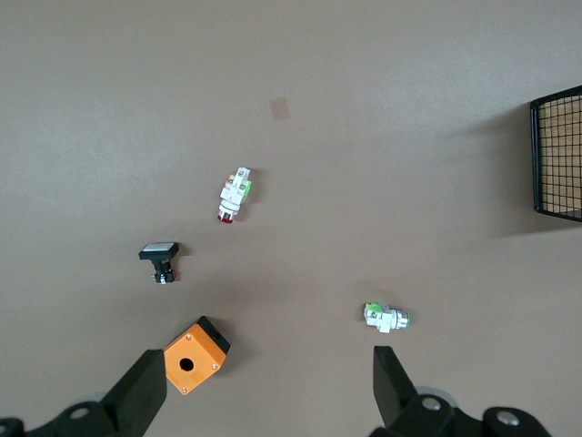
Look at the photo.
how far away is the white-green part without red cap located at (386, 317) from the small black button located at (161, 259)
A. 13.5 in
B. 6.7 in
A
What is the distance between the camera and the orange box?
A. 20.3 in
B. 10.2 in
A
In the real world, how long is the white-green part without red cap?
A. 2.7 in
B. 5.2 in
A
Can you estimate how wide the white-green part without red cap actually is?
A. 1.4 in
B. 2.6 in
A
